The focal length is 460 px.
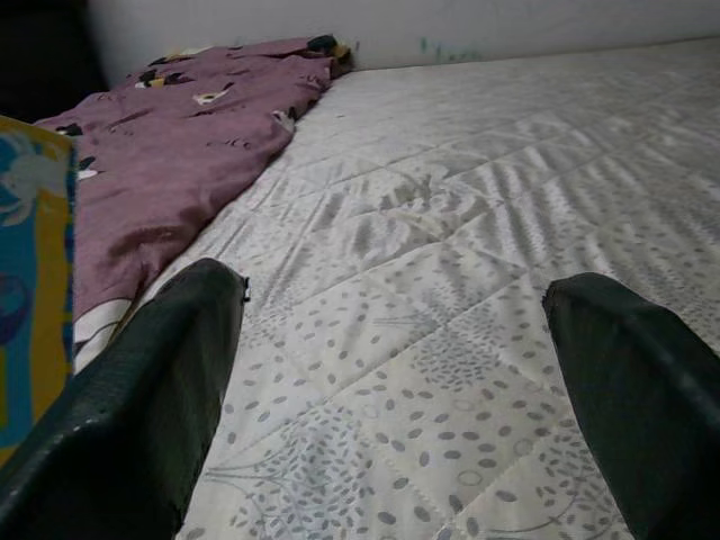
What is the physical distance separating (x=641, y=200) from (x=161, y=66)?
128.1 centimetres

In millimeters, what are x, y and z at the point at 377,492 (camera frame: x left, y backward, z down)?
(-7, -223, 111)

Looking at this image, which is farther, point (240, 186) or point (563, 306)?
point (240, 186)

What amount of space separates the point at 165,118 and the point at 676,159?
0.863m

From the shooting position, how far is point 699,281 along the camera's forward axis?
1.106ft

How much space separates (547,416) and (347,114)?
2.442 ft

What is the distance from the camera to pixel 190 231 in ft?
1.574

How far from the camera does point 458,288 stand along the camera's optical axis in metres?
0.359

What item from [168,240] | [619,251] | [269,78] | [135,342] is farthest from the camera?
[269,78]

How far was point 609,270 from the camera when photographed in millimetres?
361

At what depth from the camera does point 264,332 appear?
0.338 metres

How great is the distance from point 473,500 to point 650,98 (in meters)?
0.800

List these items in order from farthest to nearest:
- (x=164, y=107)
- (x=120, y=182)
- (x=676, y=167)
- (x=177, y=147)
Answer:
1. (x=164, y=107)
2. (x=177, y=147)
3. (x=120, y=182)
4. (x=676, y=167)

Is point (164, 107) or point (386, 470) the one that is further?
point (164, 107)

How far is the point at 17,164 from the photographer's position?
0.240m

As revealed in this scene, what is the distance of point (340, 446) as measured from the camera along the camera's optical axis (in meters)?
0.248

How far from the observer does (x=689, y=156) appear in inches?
21.41

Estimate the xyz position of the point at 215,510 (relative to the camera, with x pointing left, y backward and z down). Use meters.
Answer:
(0.073, -0.225, 0.121)

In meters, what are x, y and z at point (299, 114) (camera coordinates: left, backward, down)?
(0.125, -0.894, -0.300)

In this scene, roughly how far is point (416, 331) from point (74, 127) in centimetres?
92.5

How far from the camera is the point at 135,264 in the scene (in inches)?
16.16

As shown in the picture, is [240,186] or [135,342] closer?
[135,342]

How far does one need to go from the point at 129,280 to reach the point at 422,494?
0.308 meters
